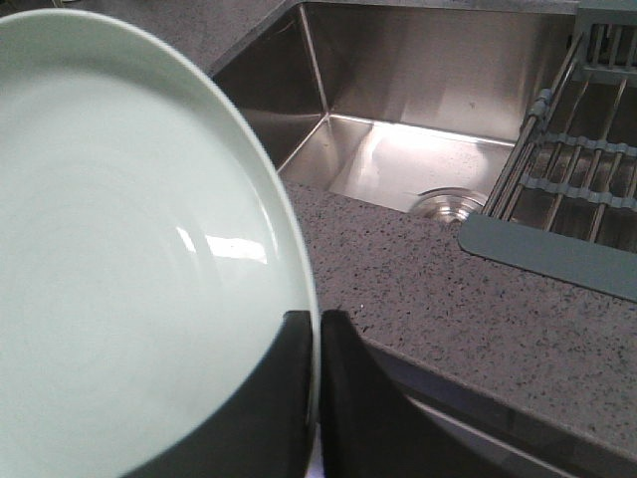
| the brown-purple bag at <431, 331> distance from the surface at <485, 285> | No brown-purple bag in this image. |
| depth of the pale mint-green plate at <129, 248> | 15.8 centimeters. |
